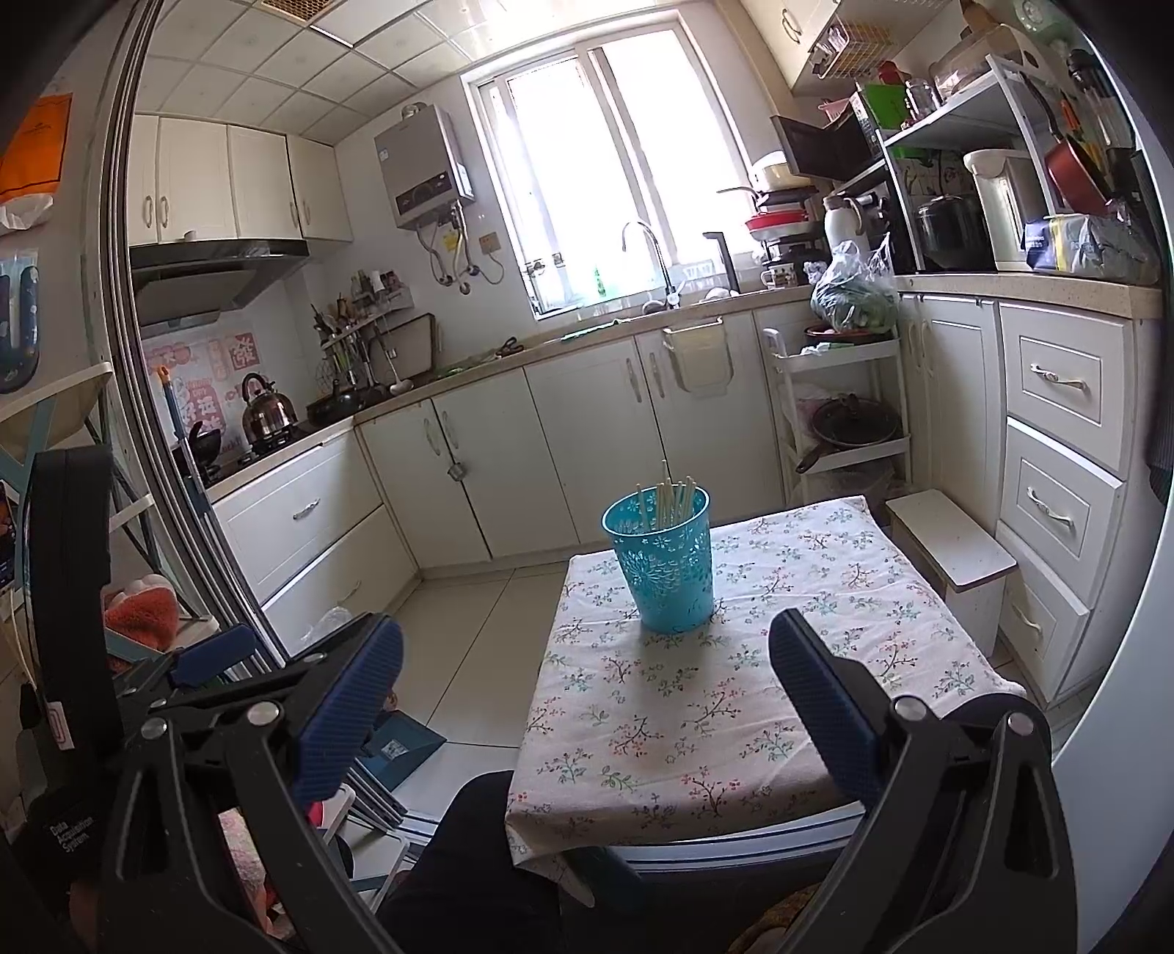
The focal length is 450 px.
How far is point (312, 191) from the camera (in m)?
1.475
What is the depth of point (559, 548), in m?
1.686
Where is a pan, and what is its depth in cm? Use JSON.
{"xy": [850, 422], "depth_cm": 115.1}
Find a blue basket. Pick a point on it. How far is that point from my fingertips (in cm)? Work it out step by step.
Where the fingertips would meet: at (591, 617), depth ≈ 12.9 cm
Blue basket: at (666, 568), depth ≈ 51.4 cm
Forward = object depth − fingertip depth = 51.4 − 12.9 = 38.5 cm
Right of the fingertips ≈ 9.0 cm
Down from the fingertips ≈ 5.1 cm
Distance = √(forward² + right² + down²) = √(38.5² + 9.0² + 5.1²) = 39.9 cm
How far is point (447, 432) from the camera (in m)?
1.561
